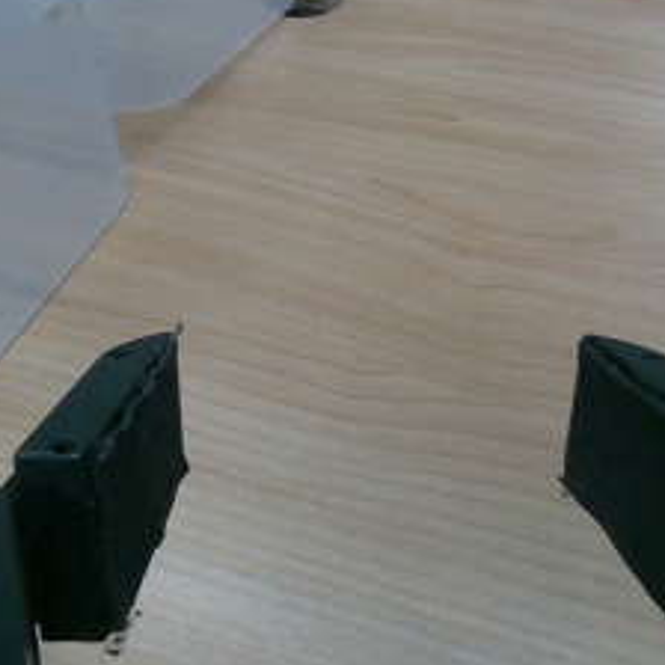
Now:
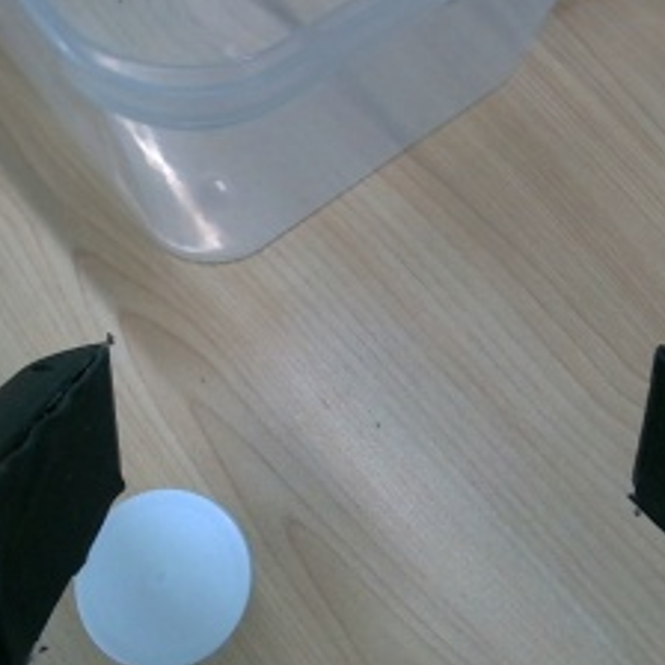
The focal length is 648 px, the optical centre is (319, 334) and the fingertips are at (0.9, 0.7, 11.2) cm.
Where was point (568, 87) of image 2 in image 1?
[185, 186]
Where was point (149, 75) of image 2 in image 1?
out of view
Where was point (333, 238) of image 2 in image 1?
out of view
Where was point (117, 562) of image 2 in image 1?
out of view
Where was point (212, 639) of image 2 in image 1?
out of view
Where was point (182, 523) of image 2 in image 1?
out of view
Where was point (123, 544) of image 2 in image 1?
out of view
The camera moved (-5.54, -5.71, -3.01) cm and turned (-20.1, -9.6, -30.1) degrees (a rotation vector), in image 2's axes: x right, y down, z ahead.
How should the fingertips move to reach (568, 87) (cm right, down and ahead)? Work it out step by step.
In image 1: (185, 186)
Lens distortion: small
Corrected for the turn = (185, 186) rotated by (20.1, 9.6, 30.1) degrees = (450, -101)
Disparity in y = -101 - 87 = -188 px
Pixels from centre = -101 - 334 = -435 px
Depth = (focal length · move down - pixels from centre · move ahead) / disparity = (648 · (-5.71) - (-435) · (-3.01)) / (-188) = (-3700.08 - 1309.35) / (-188) = -5009.43 / (-188) = 26.6 cm
Right of the camera = (x - centre x) · depth / focal length = (568 - 319) · 26.6 / 648 = 10.2 cm
Down from the camera = (y - centre y) · depth / focal length = (87 - 334) · 26.6 / 648 = -10.1 cm
Offset = (right, down, depth) - fingertips = (10.2, -10.1, 26.6) - (0.9, 0.7, 11.2) = (9.3, -10.8, 15.4) cm
Between the fingers? no
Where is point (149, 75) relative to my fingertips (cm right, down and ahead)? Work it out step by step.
In image 1: out of view, so can't triangulate
Depth ≈ 13.1 cm
Right of the camera = (x - centre x) · depth / focal length = (149 - 319) · 13.1 / 648 = -3.4 cm
Down from the camera = (y - centre y) · depth / focal length = (75 - 334) · 13.1 / 648 = -5.2 cm
Offset = (right, down, depth) - fingertips = (-3.4, -5.2, 13.1) - (0.9, 0.7, 11.2) = (-4.3, -5.9, 1.9) cm
Between the fingers? no
